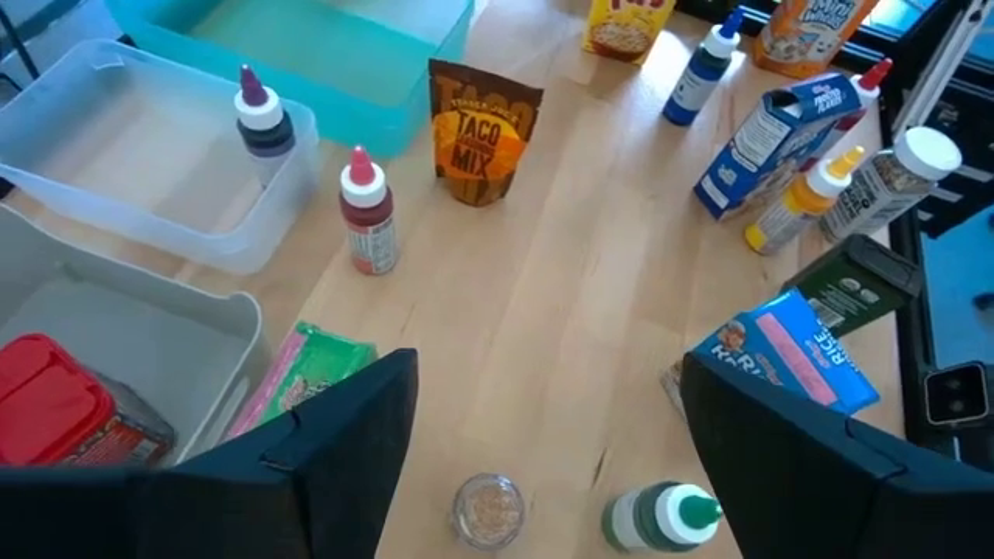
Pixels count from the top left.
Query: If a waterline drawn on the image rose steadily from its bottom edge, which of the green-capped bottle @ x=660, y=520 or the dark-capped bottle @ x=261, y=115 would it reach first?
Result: the green-capped bottle
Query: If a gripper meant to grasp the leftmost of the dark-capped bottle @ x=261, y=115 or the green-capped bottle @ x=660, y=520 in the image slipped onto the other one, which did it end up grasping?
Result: the green-capped bottle
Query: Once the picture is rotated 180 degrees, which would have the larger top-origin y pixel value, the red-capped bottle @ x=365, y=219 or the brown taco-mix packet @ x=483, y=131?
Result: the brown taco-mix packet
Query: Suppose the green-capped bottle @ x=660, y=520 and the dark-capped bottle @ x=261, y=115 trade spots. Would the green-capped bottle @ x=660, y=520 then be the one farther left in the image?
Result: yes
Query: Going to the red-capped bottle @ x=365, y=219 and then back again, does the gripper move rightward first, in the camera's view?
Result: no
